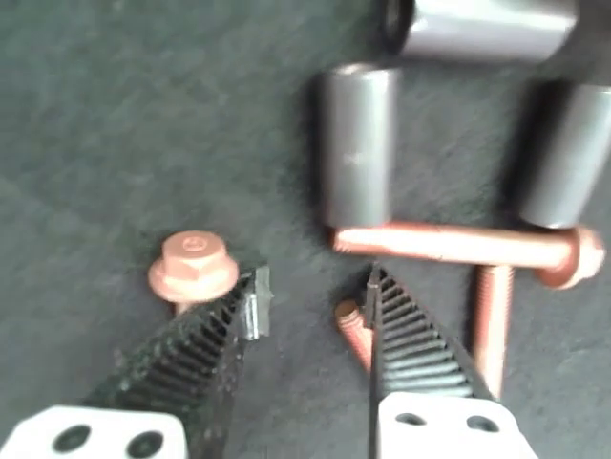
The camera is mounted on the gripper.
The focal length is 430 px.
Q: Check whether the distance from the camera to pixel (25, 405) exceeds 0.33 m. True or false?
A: false
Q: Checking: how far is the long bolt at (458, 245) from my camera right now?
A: 0.125 m
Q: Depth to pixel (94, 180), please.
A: 0.119 m
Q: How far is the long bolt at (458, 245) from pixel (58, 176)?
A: 0.113 m
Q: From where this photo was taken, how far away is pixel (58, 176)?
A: 0.118 m
